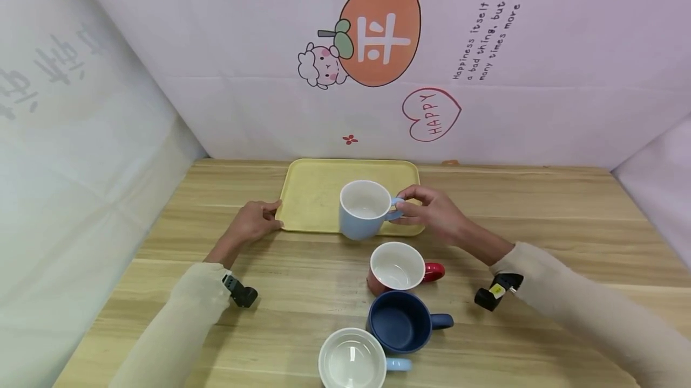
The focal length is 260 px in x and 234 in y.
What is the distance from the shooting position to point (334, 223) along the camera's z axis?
0.535 meters

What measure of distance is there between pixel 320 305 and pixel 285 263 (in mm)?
105

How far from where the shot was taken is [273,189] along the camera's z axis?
2.019 feet

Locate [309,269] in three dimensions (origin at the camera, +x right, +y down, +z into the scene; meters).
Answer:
(-0.054, 0.157, 0.475)

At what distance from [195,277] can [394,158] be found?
1.574ft

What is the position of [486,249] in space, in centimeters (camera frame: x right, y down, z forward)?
(20.7, 8.7, 36.1)

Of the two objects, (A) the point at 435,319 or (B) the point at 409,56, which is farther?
(B) the point at 409,56

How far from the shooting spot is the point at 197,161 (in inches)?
26.29

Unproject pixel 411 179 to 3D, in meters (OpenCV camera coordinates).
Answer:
(0.167, -0.035, 0.591)

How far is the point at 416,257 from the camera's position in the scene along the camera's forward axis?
382mm

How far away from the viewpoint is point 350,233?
1.460 ft

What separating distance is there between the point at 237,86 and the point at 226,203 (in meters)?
0.275

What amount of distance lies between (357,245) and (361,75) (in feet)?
1.124

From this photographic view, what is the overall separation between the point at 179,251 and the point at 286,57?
1.491ft

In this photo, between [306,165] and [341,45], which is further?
[306,165]

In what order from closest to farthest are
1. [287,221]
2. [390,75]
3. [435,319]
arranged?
[435,319] < [390,75] < [287,221]

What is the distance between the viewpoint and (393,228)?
50.1 cm

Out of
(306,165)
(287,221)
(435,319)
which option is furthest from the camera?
(306,165)

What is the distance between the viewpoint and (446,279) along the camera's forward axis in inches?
17.81

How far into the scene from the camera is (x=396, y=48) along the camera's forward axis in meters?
0.403

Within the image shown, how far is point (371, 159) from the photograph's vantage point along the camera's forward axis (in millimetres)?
623

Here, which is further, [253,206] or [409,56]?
[253,206]

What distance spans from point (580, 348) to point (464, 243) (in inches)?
9.31
